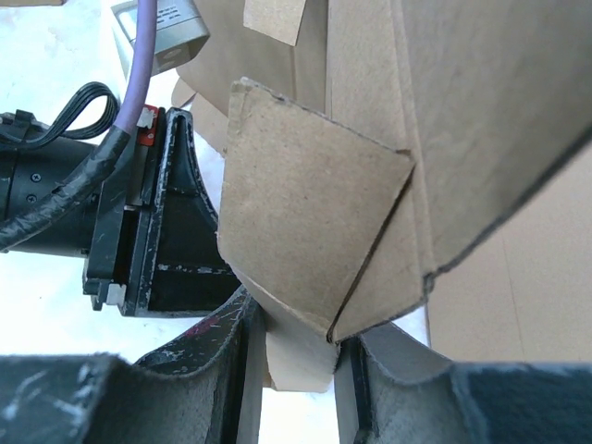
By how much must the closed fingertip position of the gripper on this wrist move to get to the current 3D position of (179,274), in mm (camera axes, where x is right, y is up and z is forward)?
(-59, -4, 51)

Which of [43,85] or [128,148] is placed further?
[43,85]

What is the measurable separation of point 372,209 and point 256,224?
26 millimetres

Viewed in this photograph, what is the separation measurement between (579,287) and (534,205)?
0.216 feet

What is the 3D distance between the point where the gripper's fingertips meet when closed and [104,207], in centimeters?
9.0

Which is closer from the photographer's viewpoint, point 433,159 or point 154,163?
point 433,159

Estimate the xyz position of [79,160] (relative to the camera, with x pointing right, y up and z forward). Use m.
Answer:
(-0.095, 0.027, 0.179)

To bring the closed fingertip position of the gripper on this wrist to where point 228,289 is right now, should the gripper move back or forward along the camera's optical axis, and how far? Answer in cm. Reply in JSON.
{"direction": "forward", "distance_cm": 6.6}

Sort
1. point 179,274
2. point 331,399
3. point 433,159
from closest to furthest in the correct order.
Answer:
point 433,159 → point 179,274 → point 331,399

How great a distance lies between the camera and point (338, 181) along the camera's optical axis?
0.069 m

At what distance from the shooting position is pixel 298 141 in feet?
0.232

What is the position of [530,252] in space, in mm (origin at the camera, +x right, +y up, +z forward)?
(168, -22, 278)

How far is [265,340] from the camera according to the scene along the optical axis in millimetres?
118

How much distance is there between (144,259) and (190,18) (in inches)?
4.47

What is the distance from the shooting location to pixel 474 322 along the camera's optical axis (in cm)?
26.0

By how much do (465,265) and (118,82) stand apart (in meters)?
0.344

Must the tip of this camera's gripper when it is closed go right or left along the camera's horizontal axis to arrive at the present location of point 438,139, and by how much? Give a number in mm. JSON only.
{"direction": "right", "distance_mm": 18}

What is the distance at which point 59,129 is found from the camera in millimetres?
177

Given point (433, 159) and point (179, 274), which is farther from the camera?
point (179, 274)

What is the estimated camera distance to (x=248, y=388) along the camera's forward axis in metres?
0.088

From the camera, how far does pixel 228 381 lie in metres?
0.068

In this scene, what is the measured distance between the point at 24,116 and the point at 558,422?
0.217 meters

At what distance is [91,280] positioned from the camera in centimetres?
17.0

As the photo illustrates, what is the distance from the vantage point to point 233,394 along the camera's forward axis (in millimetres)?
72

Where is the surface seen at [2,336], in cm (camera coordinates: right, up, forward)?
(-20.3, -7.9, 28.1)

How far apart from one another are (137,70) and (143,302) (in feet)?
0.326

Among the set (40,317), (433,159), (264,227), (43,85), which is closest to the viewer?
(433,159)
